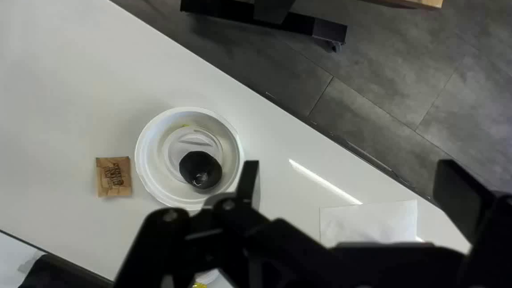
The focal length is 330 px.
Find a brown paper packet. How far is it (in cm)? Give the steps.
Pixel: (113, 166)
Endpoints: (112, 157), (114, 196)
Size in pixels = sqrt((114 - 112)**2 + (196 - 157)**2) = 39 px
Actual size ~ 6.0 cm
Distance = focal length * actual size / size in pixels = 330 * 6.0 / 39 = 50.8 cm
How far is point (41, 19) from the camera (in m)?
0.47
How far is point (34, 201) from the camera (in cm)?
51.0
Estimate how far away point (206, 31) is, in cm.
131.9
